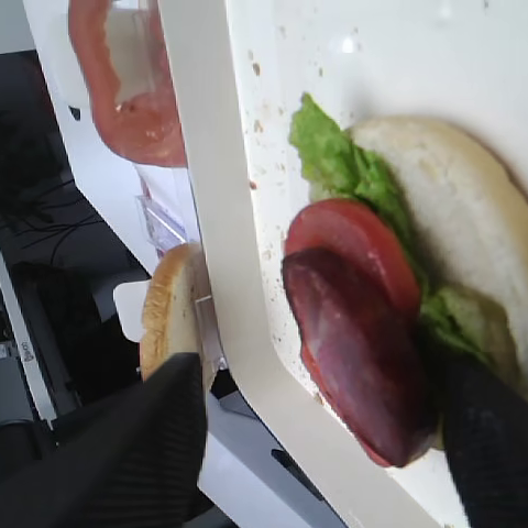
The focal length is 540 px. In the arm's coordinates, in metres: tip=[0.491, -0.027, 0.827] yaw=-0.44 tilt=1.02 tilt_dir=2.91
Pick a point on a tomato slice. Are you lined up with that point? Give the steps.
Tomato slice: pixel (350, 248)
Where the gripper would land, going straight down: (361, 377)
Error right in the picture ≈ -0.017 m
Error up in the picture ≈ 0.024 m
Picture right, in the arm's axes = (cos(yaw), sin(yaw)) = (cos(-0.44), sin(-0.44)) = (0.905, -0.426)
Picture up, in the arm's axes = (-sin(yaw), cos(yaw)) = (0.426, 0.905)
Move = error right * picture right + error up * picture up = -0.017 * (0.905, -0.426) + 0.024 * (0.426, 0.905) = (-0.005, 0.029) m
Target = tip + move = (0.491, -0.027) + (-0.005, 0.029) = (0.486, 0.002) m
Length of the move = sqrt((-0.005)^2 + 0.029^2) = 0.029 m
Lined up (within 0.02 m)? 0.029 >= 0.02, so no
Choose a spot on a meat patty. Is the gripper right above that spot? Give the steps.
Meat patty: pixel (361, 352)
Where the gripper would land, going straight down: (361, 377)
Error right in the picture ≈ 0.000 m
Error up in the picture ≈ 0.008 m
Picture right, in the arm's axes = (cos(yaw), sin(yaw)) = (cos(-0.44), sin(-0.44)) = (0.905, -0.426)
Picture up, in the arm's axes = (-sin(yaw), cos(yaw)) = (0.426, 0.905)
Move = error right * picture right + error up * picture up = 0.000 * (0.905, -0.426) + 0.008 * (0.426, 0.905) = (0.003, 0.007) m
Target = tip + move = (0.491, -0.027) + (0.003, 0.007) = (0.494, -0.020) m
Length of the move = sqrt(0.003^2 + 0.007^2) = 0.008 m
Lined up (within 0.02 m)? 0.008 < 0.02, so yes
